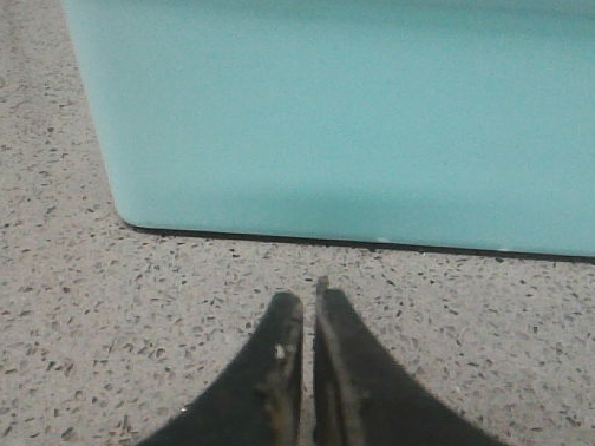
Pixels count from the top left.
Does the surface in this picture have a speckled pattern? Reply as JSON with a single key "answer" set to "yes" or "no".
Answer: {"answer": "yes"}
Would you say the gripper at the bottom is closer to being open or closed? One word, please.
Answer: Closed
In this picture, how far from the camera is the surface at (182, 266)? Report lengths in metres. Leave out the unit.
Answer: 0.19
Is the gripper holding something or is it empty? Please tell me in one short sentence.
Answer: The gripper looks empty.
